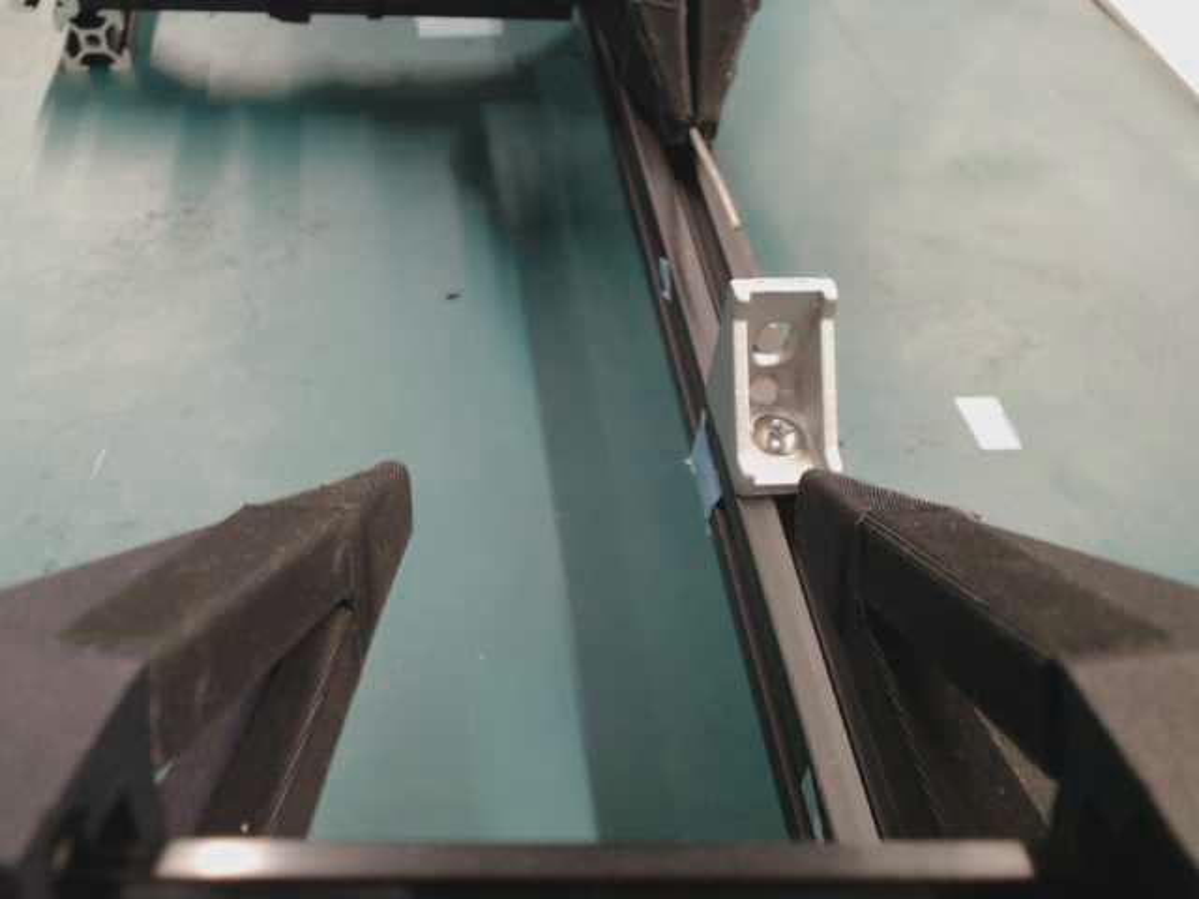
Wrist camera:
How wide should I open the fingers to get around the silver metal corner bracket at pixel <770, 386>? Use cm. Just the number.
2.4

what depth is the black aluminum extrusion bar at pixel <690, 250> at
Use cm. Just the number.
26.4

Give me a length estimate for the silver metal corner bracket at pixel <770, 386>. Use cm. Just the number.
3.8

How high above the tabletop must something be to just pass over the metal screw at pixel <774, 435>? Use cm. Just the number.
4.2

